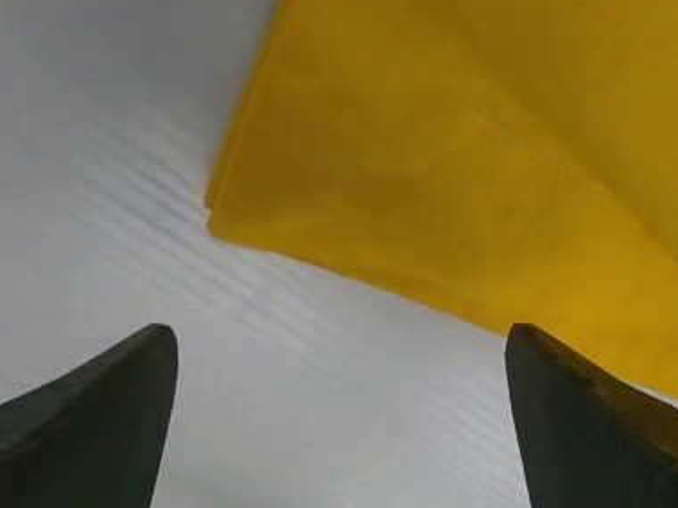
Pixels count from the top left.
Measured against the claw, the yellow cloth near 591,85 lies right.
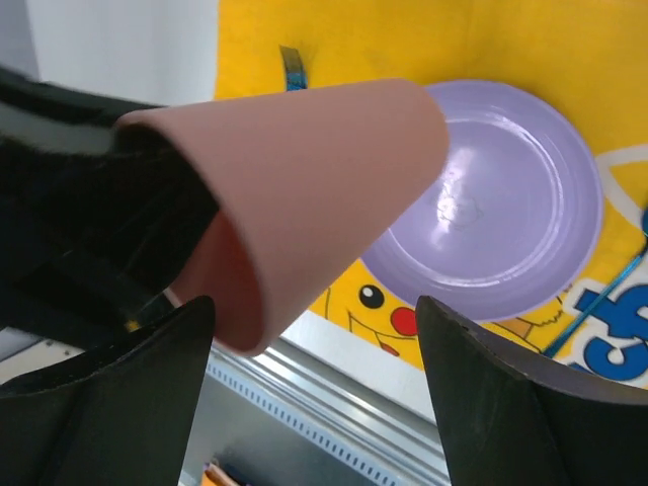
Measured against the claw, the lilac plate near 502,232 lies right.
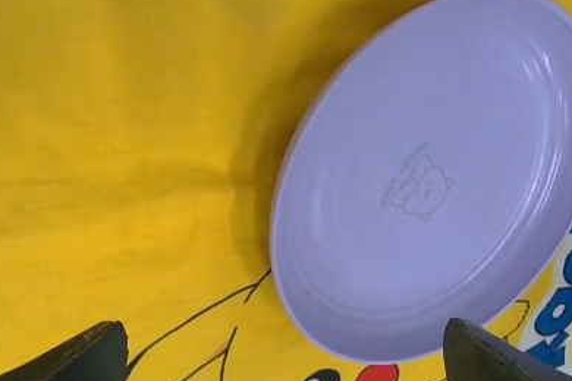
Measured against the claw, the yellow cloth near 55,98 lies left.
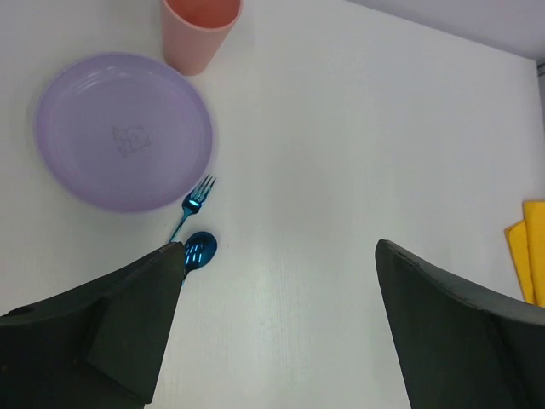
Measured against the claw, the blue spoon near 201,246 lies left.
